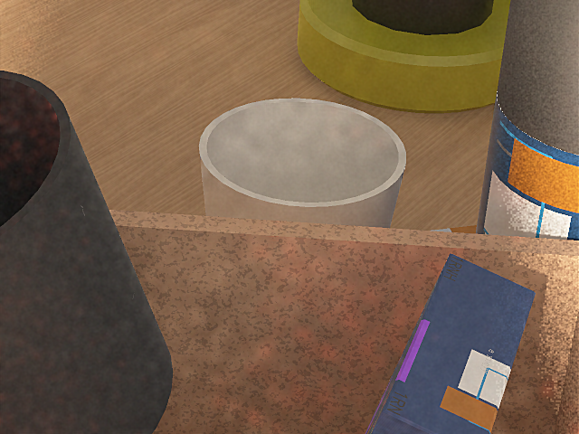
Need depth of point 152,155 from the camera. (in cm) Leave out the unit.
Answer:
80.3
How far away does point 339,93 sit from the point where this was shot, in cm? Leave out the unit.
Answer:
86.8
How far is point 152,155 located from point 212,193, in cm? Leave out the unit.
Answer:
20.9
Let me know the depth of point 212,193. (in cm) Leave out the unit.
Answer:
59.9
Depth reading at point 540,391, in cm? Leave out the unit.
Answer:
57.0
distance from camera to point 105,375, in cm? Leave out the unit.
Answer:
44.7
